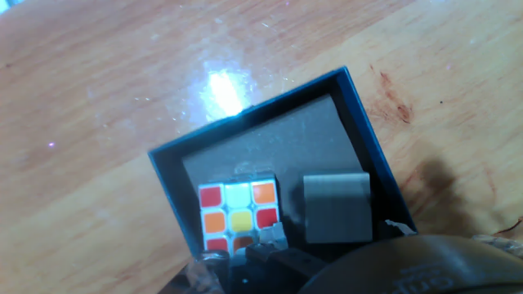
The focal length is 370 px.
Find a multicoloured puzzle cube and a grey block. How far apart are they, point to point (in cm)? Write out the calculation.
Multicoloured puzzle cube: at (239, 204), depth ~ 25.1 cm
Grey block: at (337, 193), depth ~ 25.9 cm
Offset across the image ~ 6.9 cm
Depth offset = 25.9 - 25.1 = 0.8 cm
Distance = sqrt(offset across the image**2 + depth offset**2) = sqrt(6.9**2 + 0.8**2) = 6.9 cm
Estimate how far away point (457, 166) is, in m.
0.32
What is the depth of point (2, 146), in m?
0.31
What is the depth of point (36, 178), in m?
0.31
